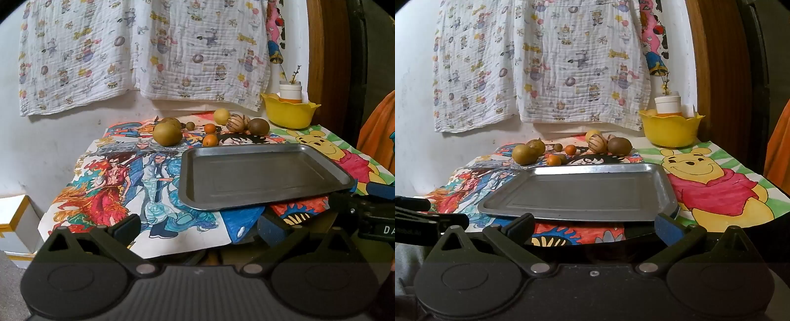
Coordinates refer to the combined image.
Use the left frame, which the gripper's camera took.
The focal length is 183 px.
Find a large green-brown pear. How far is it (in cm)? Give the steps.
Location: (168, 135)
Edges: (156, 125), (177, 143)
Apparent size = sqrt((177 - 156)**2 + (143 - 125)**2) = 28 px
Physical size ~ 6.7 cm
Depth = focal length * physical size / apparent size = 183 * 6.7 / 28 = 43.8 cm
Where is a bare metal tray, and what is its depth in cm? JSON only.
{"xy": [259, 200], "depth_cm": 23.0}
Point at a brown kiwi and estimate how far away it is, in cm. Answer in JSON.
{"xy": [259, 126], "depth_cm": 47.7}
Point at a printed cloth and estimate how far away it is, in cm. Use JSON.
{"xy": [138, 49], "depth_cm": 43.5}
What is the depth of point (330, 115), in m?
0.58
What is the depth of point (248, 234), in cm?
19.5
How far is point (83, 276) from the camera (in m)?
0.04
